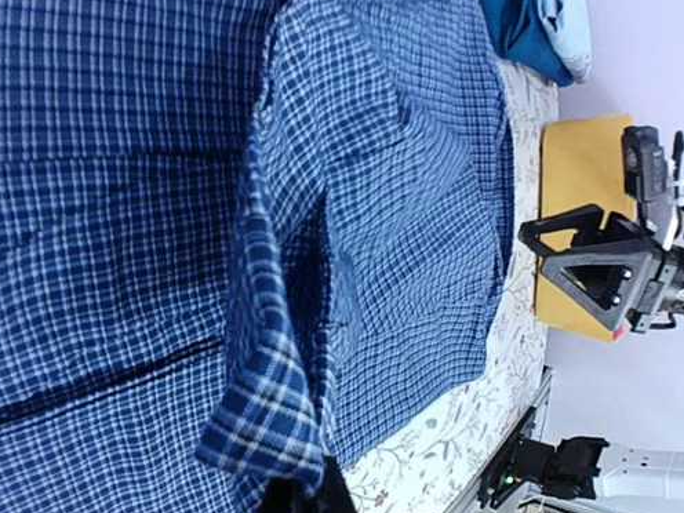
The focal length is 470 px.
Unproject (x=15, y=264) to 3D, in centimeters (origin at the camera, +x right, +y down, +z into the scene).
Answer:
(-10.7, 0.4, 12.9)

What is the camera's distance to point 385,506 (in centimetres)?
36.2

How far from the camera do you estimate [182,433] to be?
0.630 feet

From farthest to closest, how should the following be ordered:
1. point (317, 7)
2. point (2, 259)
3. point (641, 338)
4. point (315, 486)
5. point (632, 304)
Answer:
point (641, 338), point (632, 304), point (317, 7), point (2, 259), point (315, 486)

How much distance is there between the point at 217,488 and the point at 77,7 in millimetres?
219

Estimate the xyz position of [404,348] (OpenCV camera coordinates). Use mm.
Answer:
(44, 64, 321)

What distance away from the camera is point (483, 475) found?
56.6 centimetres

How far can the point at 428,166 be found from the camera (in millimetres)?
278

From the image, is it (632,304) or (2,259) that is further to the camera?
(632,304)

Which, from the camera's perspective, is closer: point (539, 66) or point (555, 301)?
point (539, 66)

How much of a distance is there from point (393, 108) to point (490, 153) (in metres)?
0.161

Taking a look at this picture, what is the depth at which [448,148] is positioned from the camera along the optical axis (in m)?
0.312

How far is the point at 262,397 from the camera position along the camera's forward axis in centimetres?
8.8

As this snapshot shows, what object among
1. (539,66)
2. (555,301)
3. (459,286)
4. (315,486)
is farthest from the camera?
(555,301)

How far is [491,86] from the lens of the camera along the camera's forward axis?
35.1 centimetres

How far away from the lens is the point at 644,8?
0.559 m

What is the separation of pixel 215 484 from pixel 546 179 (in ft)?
1.716

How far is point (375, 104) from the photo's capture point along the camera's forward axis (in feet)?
0.725

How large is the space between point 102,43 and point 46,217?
0.067m

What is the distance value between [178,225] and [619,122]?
0.541 metres

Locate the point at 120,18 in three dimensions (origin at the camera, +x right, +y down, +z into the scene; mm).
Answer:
(-82, -89, 146)

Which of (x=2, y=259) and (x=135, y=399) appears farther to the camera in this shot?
(x=135, y=399)

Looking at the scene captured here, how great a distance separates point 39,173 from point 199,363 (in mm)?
104
